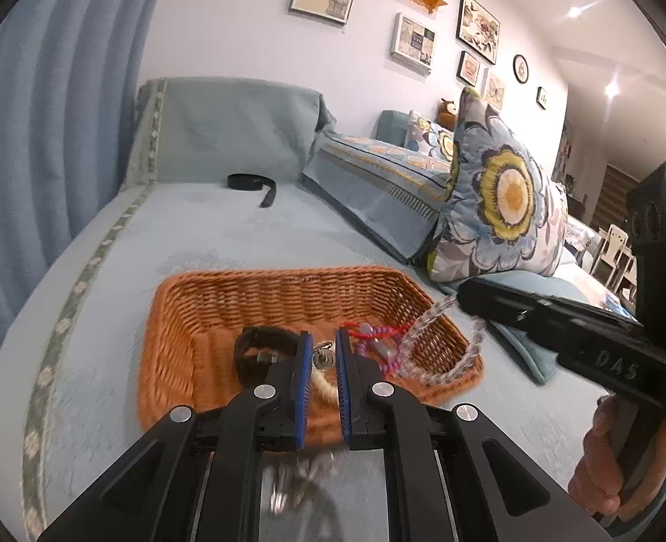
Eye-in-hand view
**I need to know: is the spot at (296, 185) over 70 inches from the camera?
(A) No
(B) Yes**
(A)

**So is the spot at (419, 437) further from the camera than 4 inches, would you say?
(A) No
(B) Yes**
(A)

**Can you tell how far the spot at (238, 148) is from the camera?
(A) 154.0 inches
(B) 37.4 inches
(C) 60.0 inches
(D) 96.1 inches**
(B)

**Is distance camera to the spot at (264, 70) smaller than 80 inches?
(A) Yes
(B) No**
(A)

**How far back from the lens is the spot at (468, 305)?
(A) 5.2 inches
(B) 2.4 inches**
(A)

